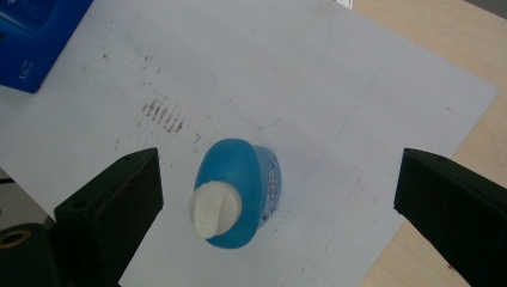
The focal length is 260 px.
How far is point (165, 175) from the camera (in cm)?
37.9
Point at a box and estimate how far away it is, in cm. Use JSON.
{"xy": [40, 22], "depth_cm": 38.5}
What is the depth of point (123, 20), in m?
0.42
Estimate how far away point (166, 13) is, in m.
0.40
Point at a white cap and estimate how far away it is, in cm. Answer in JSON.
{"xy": [215, 201], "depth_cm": 16.1}
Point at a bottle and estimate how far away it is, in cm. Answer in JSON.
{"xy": [237, 188], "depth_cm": 18.3}
